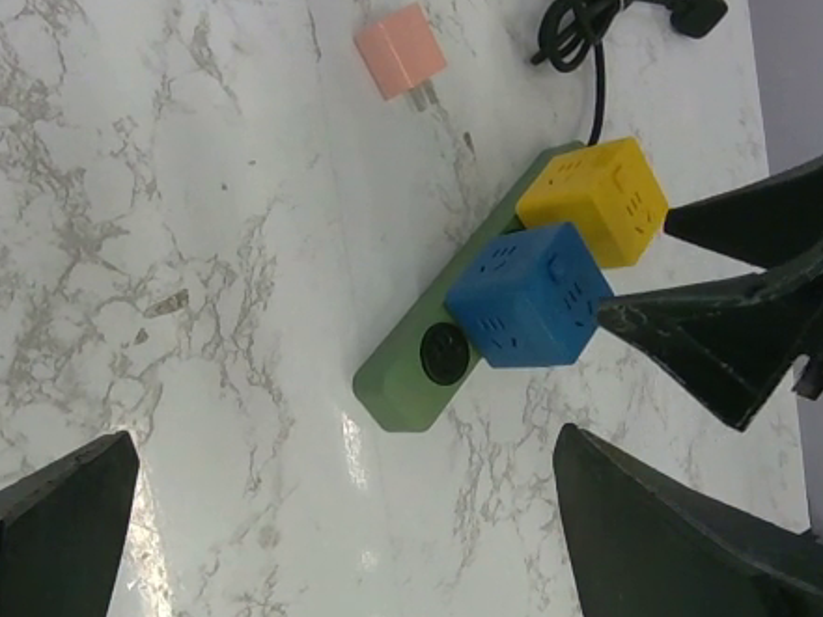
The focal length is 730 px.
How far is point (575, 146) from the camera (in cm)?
52.9
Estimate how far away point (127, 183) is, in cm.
35.9
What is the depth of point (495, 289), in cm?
39.4
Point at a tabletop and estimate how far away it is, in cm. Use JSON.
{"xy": [25, 189], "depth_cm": 33.2}
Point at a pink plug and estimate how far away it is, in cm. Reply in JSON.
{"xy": [398, 53], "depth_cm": 42.3}
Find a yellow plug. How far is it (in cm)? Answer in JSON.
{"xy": [596, 200], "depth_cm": 41.8}
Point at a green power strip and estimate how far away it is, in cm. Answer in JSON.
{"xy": [418, 371], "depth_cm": 41.9}
